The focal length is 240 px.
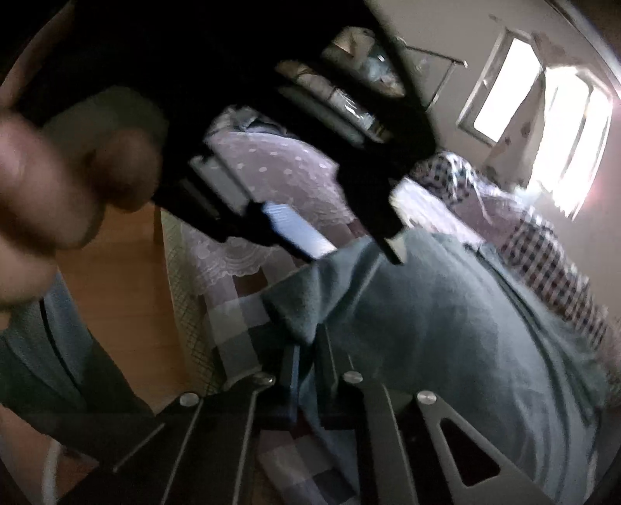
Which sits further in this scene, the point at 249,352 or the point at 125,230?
the point at 125,230

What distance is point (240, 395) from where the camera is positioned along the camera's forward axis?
6.7 centimetres

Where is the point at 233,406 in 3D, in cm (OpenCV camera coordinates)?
(-2.2, 4.2, 6.2)

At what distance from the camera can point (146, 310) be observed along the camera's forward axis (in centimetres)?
72.6

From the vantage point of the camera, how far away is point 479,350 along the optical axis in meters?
0.122

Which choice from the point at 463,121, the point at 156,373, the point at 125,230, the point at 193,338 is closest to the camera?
the point at 193,338

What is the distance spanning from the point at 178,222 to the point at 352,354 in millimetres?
202

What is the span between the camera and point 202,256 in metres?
0.180

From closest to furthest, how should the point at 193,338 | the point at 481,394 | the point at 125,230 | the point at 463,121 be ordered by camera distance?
the point at 481,394 < the point at 193,338 < the point at 125,230 < the point at 463,121

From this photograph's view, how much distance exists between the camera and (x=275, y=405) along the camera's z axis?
2.68 inches

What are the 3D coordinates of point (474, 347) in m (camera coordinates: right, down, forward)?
(0.111, 0.051, 0.123)

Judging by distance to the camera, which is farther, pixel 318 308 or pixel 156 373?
pixel 156 373

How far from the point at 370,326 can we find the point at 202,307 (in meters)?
0.113

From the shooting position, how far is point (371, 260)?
0.508ft

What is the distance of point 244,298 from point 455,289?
0.508 feet

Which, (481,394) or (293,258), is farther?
(293,258)

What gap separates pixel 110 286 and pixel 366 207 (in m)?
1.007

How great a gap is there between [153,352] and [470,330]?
0.830 metres

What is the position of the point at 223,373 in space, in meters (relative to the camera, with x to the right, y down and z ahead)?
(-0.050, 0.063, 0.129)

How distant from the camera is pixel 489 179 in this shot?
990mm

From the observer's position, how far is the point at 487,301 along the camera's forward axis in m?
0.167

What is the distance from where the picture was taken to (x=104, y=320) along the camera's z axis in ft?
2.000

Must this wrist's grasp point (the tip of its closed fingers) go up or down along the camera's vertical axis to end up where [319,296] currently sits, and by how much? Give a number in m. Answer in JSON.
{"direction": "up", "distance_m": 0.023}

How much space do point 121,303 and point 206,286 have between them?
0.815 meters

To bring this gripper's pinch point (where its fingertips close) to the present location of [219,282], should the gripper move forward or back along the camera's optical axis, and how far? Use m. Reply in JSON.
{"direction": "forward", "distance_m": 0.036}

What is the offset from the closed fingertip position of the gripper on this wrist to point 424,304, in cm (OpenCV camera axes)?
(7.6, -1.4, 1.3)

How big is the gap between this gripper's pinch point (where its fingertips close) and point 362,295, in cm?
4.2
